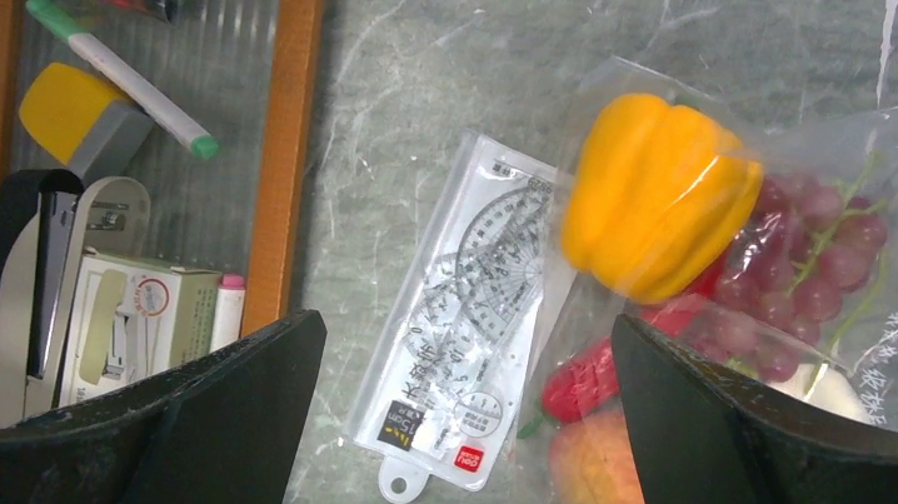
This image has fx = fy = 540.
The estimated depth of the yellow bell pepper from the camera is 20.7 cm.
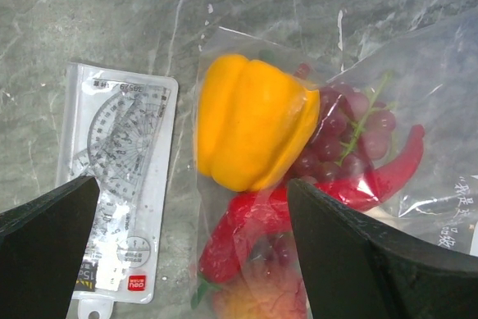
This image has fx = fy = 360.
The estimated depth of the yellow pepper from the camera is 19.6 cm.
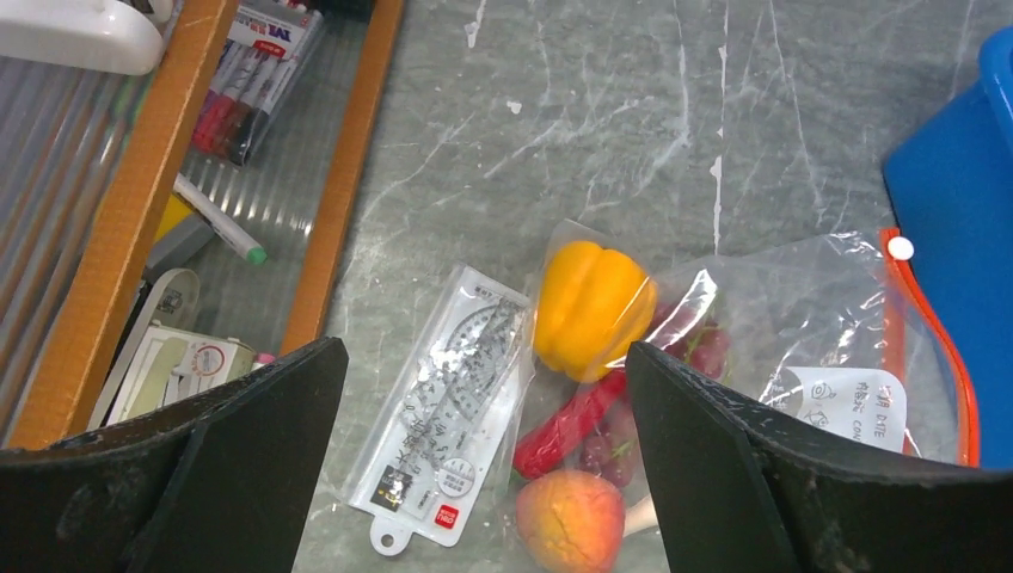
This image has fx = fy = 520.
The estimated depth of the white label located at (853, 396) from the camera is 27.8 cm.
